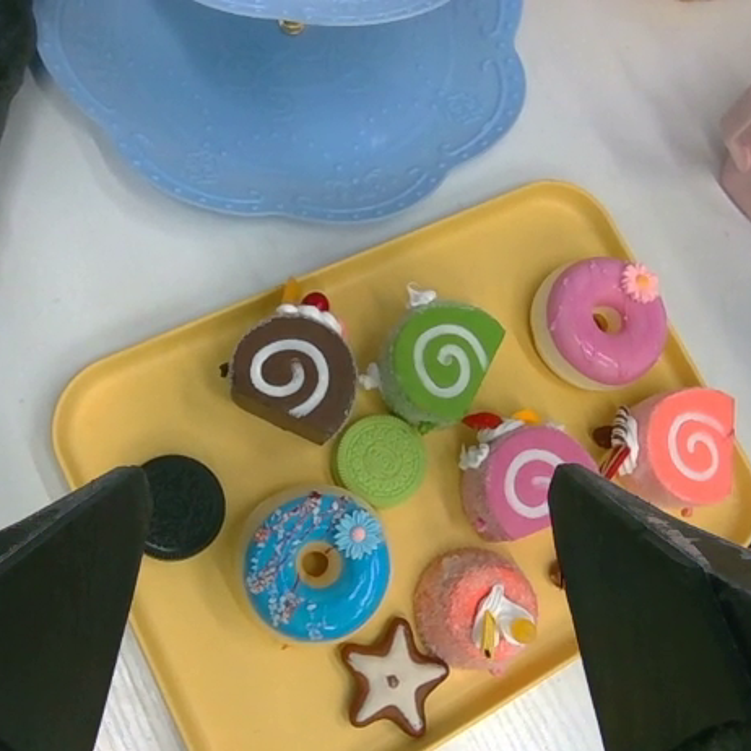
Along the viewing direction, how far away is the blue donut at (309,602)? No need to be exact. I'd say 292 millimeters.
How far do you reckon the tray at (272,122) is from the blue donut at (309,602)? No need to be exact. ~243 millimeters
Would you mind estimating how wide the blue donut at (309,602) is? No need to be exact. It measures about 61 millimeters.
How far does the camera sit from the tray at (272,122)? No need to be exact. Looks like 369 millimeters.
